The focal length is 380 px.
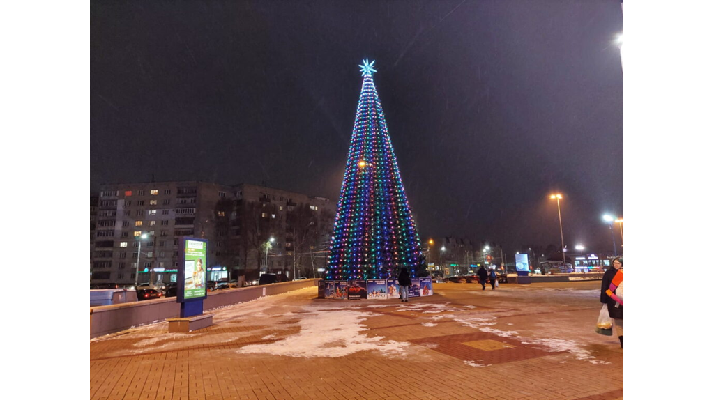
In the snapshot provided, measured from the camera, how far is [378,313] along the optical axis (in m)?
13.9

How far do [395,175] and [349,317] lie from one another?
493 inches

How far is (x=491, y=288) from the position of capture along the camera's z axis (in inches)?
1098

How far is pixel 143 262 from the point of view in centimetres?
7294

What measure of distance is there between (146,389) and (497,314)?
10.7m

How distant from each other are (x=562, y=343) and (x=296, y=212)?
55685 millimetres

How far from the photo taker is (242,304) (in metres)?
20.2

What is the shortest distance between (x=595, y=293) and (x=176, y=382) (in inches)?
888

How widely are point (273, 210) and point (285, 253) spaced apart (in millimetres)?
10646

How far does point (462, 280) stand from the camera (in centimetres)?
4550

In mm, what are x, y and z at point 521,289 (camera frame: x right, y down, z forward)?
(11174, 6071, 25906)

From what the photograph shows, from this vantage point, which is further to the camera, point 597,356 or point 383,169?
point 383,169

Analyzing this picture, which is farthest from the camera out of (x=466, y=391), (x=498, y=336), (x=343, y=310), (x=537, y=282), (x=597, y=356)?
(x=537, y=282)

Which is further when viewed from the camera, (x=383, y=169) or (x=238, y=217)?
(x=238, y=217)

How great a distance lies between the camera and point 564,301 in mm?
16953

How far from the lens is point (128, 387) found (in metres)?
5.70

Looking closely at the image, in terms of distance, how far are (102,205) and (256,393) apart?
298ft

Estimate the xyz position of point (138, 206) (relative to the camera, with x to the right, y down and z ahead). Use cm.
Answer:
(-4467, 135, 7812)

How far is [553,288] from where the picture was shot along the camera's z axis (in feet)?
88.6

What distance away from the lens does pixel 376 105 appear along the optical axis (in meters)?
24.4

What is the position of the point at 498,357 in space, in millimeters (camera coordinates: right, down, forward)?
(2569, 2859, 6922)

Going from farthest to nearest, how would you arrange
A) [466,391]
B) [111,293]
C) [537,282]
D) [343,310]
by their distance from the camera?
[537,282], [111,293], [343,310], [466,391]
